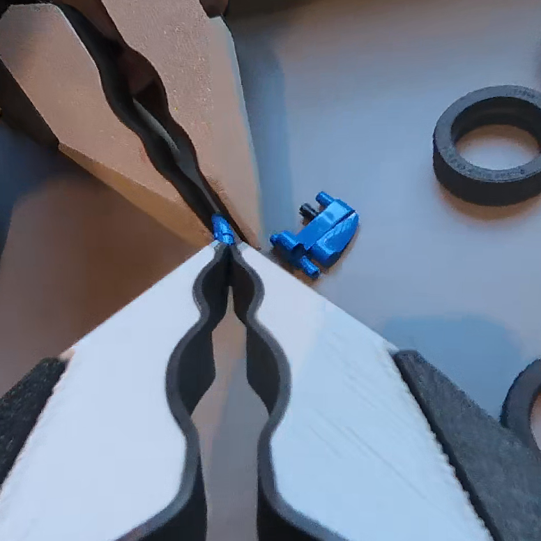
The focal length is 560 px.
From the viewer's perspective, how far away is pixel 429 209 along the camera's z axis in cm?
21.1

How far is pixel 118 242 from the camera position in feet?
0.79

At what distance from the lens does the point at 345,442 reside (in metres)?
0.08

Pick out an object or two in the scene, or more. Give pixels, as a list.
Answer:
- pin (222, 228)

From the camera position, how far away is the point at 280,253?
0.715 feet

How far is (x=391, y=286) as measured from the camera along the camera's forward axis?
0.656ft

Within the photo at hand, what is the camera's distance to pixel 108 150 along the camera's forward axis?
0.17m

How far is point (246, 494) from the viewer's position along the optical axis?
0.584 ft

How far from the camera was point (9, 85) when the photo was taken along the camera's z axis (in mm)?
171
